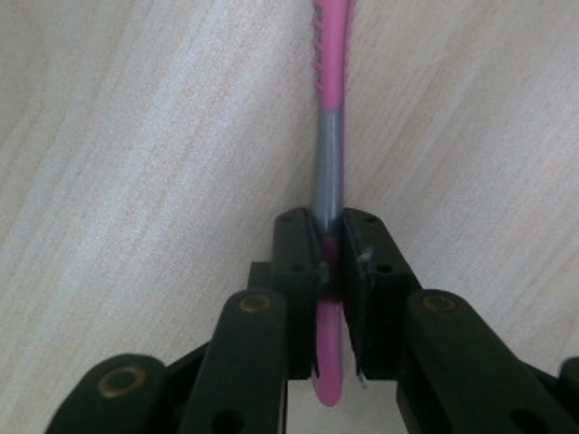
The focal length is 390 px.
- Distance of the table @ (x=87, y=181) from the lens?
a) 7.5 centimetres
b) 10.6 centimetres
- b) 10.6 centimetres
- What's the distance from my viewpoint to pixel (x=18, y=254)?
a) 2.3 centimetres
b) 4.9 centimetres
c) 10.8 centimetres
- c) 10.8 centimetres
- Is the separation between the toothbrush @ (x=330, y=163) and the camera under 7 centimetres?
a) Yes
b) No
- b) No
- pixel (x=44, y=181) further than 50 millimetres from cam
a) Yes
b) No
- a) Yes
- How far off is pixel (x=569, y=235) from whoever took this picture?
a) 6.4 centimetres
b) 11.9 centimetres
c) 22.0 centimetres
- b) 11.9 centimetres
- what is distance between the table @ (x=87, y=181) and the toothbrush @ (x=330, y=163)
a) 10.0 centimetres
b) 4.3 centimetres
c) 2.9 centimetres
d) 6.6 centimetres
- d) 6.6 centimetres
